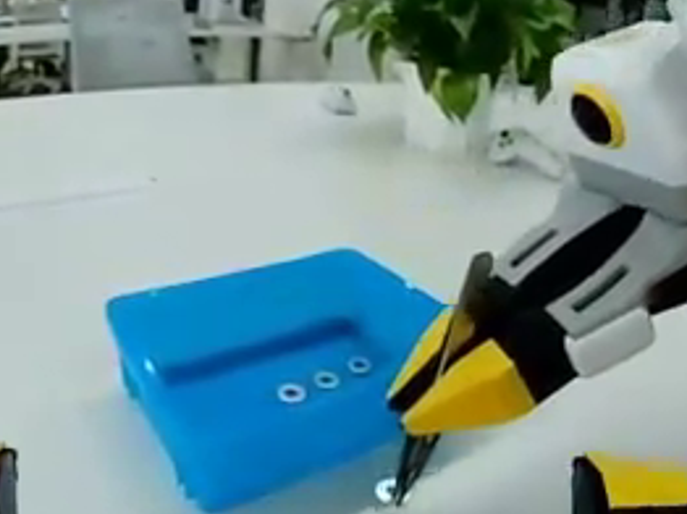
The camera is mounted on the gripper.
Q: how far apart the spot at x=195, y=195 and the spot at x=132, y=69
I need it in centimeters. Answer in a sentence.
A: I get 132.3 cm.
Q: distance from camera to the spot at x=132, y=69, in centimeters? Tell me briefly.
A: About 165.1 cm from the camera.
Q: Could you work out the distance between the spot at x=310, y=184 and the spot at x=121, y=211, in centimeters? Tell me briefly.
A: Roughly 22.3 cm.
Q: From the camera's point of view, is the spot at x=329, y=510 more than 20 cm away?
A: Yes
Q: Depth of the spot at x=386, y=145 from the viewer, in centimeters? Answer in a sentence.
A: It's about 82.1 cm away.
